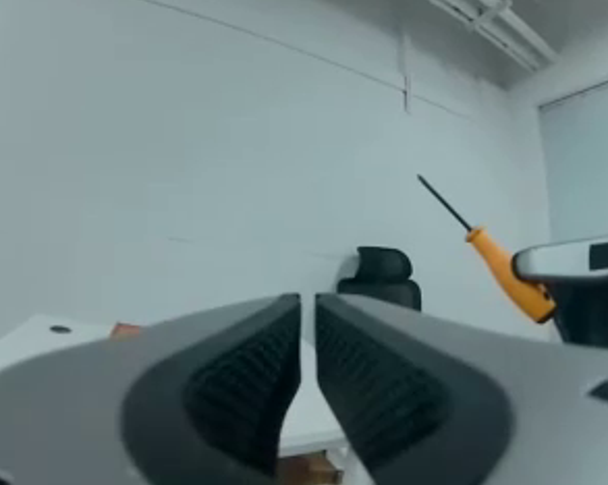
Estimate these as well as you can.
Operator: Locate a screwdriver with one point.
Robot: x=505, y=274
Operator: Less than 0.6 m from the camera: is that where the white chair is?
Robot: White chair not found
